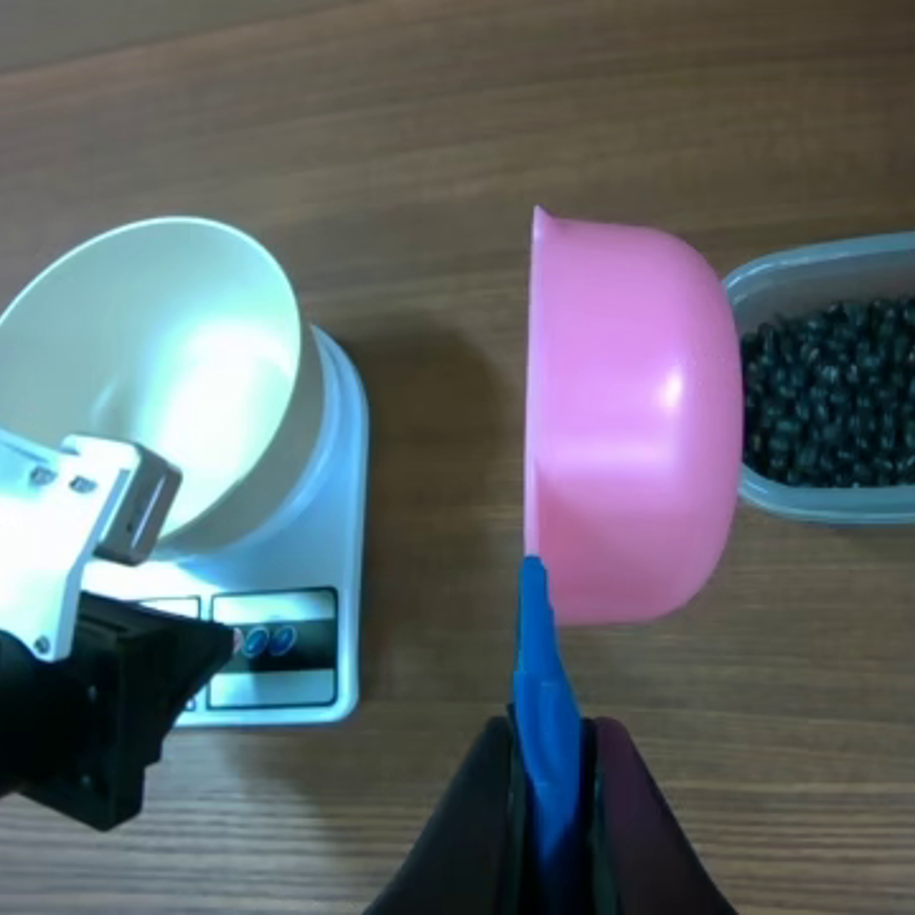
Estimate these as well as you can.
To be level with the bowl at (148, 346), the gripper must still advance 34 centimeters.
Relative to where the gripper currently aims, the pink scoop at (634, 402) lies 1 centimeter to the right and 3 centimeters up.
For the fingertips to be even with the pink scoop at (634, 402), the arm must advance 3 centimeters.
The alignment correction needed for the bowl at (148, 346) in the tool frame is 22 centimeters to the left and 6 centimeters down.
